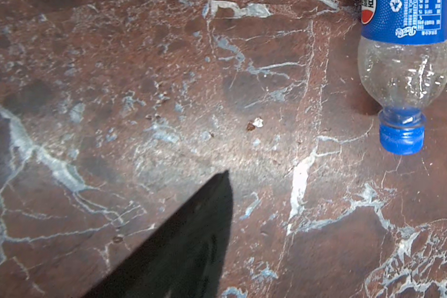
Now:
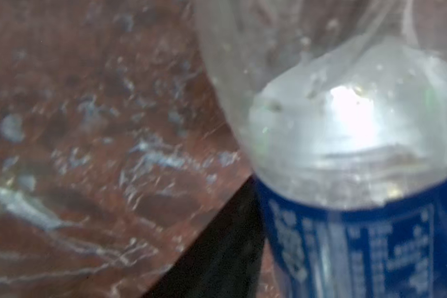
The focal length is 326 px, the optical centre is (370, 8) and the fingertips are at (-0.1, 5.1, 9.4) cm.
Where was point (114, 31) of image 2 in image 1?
[156, 53]
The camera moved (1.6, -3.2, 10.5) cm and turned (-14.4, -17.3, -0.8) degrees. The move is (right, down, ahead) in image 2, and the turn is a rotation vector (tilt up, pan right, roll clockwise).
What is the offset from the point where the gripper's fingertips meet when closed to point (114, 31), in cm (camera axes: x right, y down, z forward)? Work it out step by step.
Match in image 1: (156, 53)
Lens distortion: small
Corrected for the turn = (156, 53) rotated by (14.4, 17.3, 0.8) degrees = (277, -32)
Disparity in x = 277 - 114 = 163 px
Pixels from centre = 277 - 370 = -93 px
Depth = (focal length × move right - pixels from centre × move ahead) / disparity = (326 × 1.6 - (-93) × 10.5) / 163 = (521.6 - (-976.5)) / 163 = 1498.1 / 163 = 9.2 cm
Right of the camera = (x - centre x) × depth / focal length = (114 - 370) × 9.2 / 326 = -7.2 cm
Down from the camera = (y - centre y) × depth / focal length = (31 - 8) × 9.2 / 326 = 0.6 cm
From the fingertips = (right, down, depth) - fingertips = (-7.2, 0.6, 9.2) - (-0.1, 5.1, 9.4) = (-7.1, -4.5, -0.2) cm
If I closed now, would that point be between the fingertips? no
